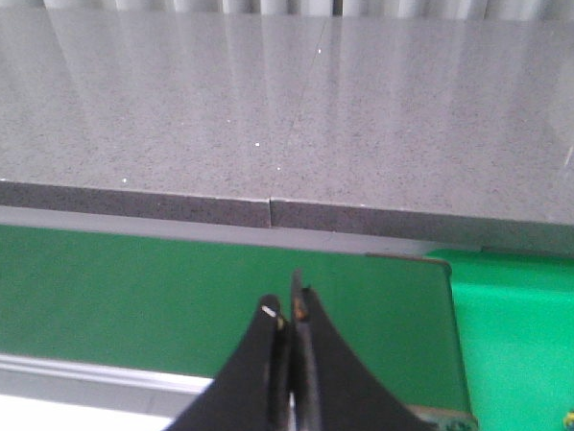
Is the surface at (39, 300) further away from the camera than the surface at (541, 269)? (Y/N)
N.

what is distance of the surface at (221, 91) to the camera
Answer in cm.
70.4

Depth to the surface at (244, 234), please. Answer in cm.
52.8

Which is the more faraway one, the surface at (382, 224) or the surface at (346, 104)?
surface at (346, 104)

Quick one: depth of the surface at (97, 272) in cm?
44.9

